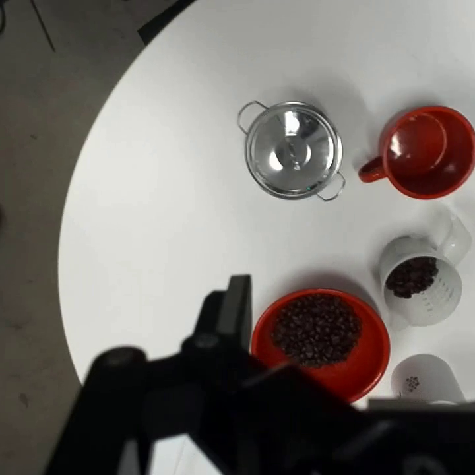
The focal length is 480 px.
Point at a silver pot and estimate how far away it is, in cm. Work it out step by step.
Location: (294, 147)
Edges: (245, 150), (342, 151)
Apparent span = √((342 - 245)² + (151 - 150)²) = 97 px
Real span ≈ 9.9 cm
Distance from the camera = focal length × real span / apparent span = 480 × 9.9 / 97 = 49.0 cm
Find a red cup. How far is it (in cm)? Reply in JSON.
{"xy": [426, 159], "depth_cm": 55.7}
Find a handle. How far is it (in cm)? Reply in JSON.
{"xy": [251, 103], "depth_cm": 54.8}
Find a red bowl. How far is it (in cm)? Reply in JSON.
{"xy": [350, 378], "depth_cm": 61.8}
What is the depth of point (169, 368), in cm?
11.2
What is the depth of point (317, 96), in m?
0.545
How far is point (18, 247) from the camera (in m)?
1.511
